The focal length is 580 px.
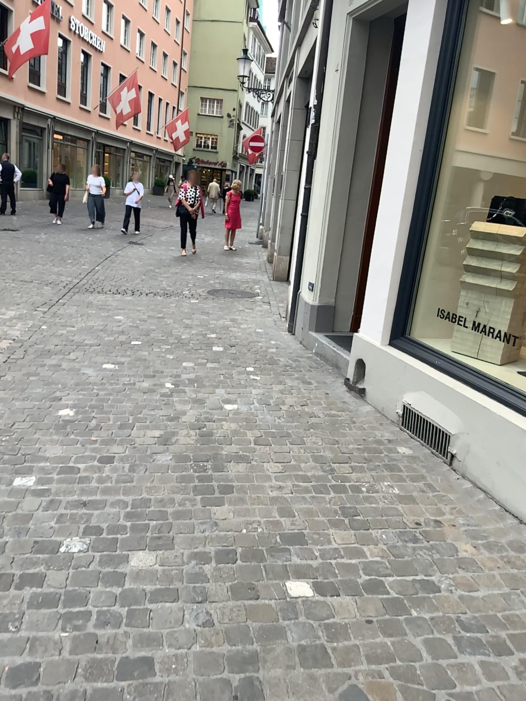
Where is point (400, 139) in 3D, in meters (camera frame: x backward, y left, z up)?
(-3.69, -0.87, 1.29)

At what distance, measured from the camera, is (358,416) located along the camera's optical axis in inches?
148

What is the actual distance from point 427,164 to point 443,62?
1.93 feet

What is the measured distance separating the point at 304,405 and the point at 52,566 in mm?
2121

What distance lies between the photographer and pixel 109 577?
205 cm

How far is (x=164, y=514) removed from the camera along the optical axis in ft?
8.11

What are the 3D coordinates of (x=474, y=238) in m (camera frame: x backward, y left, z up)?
(-3.49, -1.27, 0.63)

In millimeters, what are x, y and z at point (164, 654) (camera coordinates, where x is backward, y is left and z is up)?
(-1733, 290, -925)

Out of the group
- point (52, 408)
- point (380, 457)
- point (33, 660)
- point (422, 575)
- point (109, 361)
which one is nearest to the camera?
point (33, 660)

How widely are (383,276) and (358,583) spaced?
2231 millimetres

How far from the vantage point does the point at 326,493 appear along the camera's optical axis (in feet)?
9.08

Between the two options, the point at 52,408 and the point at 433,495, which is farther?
the point at 52,408

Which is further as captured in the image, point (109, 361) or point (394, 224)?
point (109, 361)

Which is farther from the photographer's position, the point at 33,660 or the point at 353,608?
the point at 353,608

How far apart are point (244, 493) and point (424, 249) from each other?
207 centimetres

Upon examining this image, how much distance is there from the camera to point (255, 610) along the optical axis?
195cm

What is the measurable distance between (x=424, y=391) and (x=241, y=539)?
1.56 m

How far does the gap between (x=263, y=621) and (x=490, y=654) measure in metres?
0.72

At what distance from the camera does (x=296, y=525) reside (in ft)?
8.10

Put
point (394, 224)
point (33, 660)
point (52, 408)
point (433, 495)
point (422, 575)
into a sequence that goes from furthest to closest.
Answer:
point (394, 224) → point (52, 408) → point (433, 495) → point (422, 575) → point (33, 660)

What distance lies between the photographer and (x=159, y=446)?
3133 millimetres

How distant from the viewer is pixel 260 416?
3.67m

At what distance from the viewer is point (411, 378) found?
3549 millimetres
